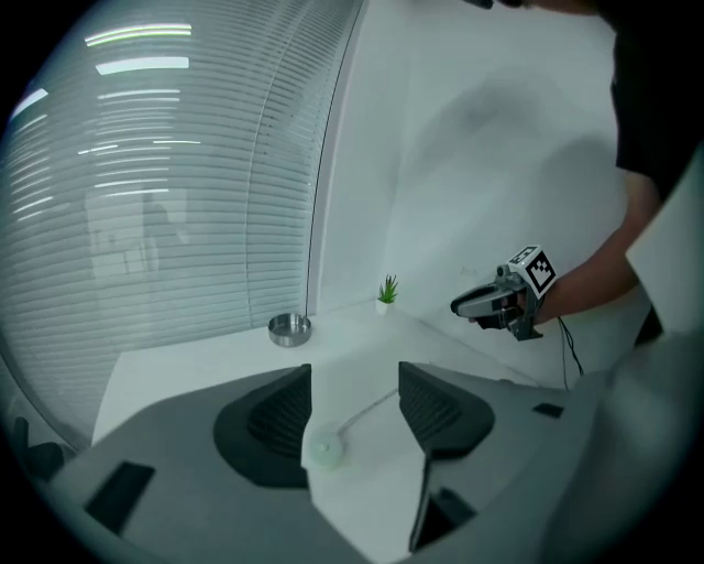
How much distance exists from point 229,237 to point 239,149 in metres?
0.189

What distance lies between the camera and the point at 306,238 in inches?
16.74

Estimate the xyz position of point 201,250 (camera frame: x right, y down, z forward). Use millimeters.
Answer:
(-316, -65, 274)

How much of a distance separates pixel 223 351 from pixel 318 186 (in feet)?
1.480

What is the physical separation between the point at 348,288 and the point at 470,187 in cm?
49.9

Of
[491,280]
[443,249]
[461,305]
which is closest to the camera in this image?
[461,305]

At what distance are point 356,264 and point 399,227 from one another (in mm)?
211

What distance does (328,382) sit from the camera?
28.5cm

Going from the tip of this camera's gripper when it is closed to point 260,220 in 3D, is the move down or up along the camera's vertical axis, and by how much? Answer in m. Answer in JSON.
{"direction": "up", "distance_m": 0.192}

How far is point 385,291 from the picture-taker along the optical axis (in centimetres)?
54.9

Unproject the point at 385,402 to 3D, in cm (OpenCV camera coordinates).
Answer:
(5.9, 21.7, 25.6)

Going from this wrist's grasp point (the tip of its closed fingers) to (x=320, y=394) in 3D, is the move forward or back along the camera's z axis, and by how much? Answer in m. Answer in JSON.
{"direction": "forward", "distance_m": 0.148}

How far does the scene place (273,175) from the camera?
0.316 m

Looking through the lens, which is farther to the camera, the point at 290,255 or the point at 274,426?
the point at 290,255

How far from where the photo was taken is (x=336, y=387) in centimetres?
27.8

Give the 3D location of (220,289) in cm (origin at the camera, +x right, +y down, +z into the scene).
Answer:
(-30.7, 1.8, 32.7)

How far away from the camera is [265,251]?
374mm

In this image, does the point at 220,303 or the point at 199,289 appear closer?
the point at 199,289

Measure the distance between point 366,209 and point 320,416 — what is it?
21.37 inches

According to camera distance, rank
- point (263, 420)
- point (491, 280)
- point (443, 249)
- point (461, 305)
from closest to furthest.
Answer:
1. point (263, 420)
2. point (461, 305)
3. point (491, 280)
4. point (443, 249)

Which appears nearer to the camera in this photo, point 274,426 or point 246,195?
point 274,426

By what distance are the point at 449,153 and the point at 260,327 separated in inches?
30.04

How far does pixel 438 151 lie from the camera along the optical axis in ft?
1.403

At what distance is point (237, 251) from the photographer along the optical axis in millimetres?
328

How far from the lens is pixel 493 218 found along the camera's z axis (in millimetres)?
357

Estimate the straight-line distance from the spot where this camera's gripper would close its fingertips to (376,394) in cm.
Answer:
22.8

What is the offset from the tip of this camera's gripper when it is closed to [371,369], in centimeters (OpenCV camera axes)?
(3.2, 13.5, 22.0)
